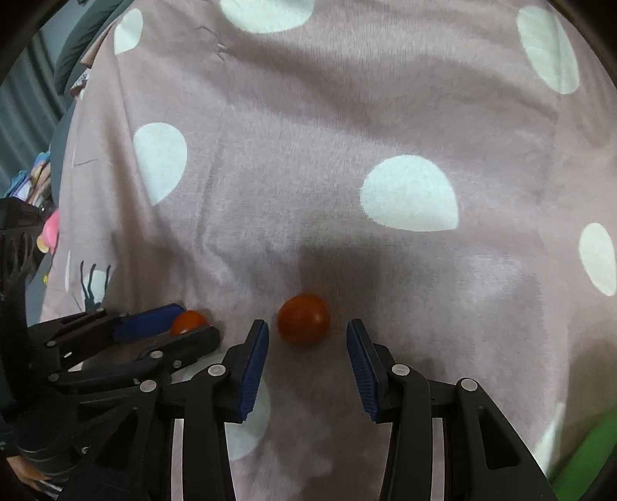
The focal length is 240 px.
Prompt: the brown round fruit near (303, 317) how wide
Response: about 2.8 cm

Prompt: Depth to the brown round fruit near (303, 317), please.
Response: about 11.8 cm

